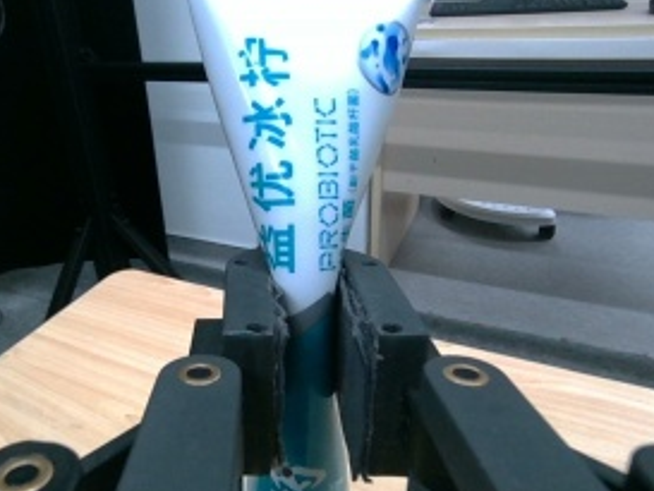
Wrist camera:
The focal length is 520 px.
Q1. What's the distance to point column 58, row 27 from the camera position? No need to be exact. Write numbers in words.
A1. one hundred nineteen centimetres

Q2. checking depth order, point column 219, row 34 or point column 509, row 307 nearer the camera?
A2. point column 219, row 34

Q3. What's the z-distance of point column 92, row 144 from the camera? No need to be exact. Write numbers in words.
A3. one hundred thirty-four centimetres

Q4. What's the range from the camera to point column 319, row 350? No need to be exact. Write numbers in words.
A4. nine centimetres

